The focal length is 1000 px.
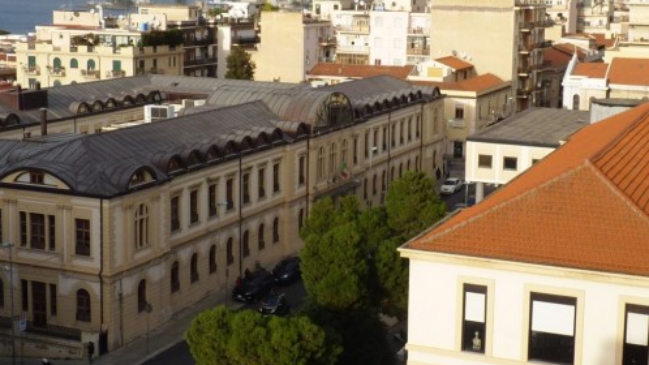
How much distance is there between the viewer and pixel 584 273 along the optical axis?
21363mm

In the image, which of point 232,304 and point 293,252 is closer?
point 232,304

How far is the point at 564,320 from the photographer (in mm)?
21949

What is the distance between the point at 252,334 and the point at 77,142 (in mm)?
18305

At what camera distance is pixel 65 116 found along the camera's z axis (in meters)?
61.1

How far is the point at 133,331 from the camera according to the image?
4251 cm

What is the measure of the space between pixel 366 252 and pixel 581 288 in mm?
15393

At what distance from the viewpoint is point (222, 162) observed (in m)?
48.5

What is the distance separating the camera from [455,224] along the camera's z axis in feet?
76.1

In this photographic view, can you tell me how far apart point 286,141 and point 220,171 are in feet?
23.9

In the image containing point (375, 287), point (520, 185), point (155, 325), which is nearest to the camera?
point (520, 185)

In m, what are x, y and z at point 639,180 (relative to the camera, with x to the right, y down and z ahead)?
(7.84, -0.05, 24.78)

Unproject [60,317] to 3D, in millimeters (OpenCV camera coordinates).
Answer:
(-10758, 5469, 41798)

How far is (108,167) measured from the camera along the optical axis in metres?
41.5

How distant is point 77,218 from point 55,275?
2754 mm

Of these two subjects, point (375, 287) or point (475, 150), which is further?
point (475, 150)

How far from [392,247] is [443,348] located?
43.9 ft

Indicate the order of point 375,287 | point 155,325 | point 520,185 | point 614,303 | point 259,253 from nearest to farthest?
point 614,303 < point 520,185 < point 375,287 < point 155,325 < point 259,253

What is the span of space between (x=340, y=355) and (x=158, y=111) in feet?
107

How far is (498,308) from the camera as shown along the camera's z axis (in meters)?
22.4

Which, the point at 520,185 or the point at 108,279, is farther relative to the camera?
the point at 108,279

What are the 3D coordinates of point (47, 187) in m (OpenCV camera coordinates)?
(-11.18, 0.16, 41.03)

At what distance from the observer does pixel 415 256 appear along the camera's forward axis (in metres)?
22.8
